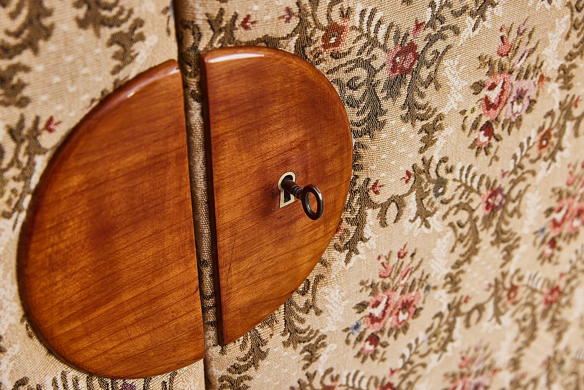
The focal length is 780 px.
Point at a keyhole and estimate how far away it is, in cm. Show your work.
Pixel: (284, 193)
Edges: (283, 206), (288, 172)
Size in pixels = sqrt((288 - 283)^2 + (206 - 172)^2) = 34 px
Actual size: about 2.4 cm
Depth = focal length * actual size / size in pixels = 780 * 2.4 / 34 = 55.1 cm
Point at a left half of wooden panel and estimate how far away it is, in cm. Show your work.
Pixel: (118, 238)
Edges: (106, 376), (137, 76)
Size in pixels = sqrt((137 - 106)^2 + (376 - 76)^2) = 302 px
Actual size: about 18.3 cm
Depth = focal length * actual size / size in pixels = 780 * 18.3 / 302 = 47.3 cm
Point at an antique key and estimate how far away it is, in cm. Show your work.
Pixel: (305, 197)
Edges: (285, 177), (321, 212)
Size in pixels = sqrt((321 - 285)^2 + (212 - 177)^2) = 50 px
Actual size: about 3.3 cm
Depth = focal length * actual size / size in pixels = 780 * 3.3 / 50 = 51.5 cm
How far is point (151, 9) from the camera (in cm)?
44.8
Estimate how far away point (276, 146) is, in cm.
51.8
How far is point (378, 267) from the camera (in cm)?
63.2
